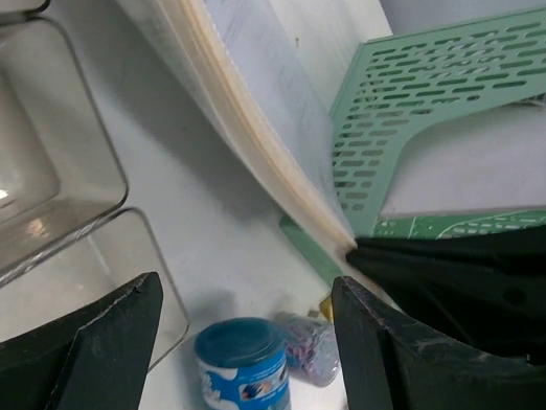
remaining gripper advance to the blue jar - 0.03 m.
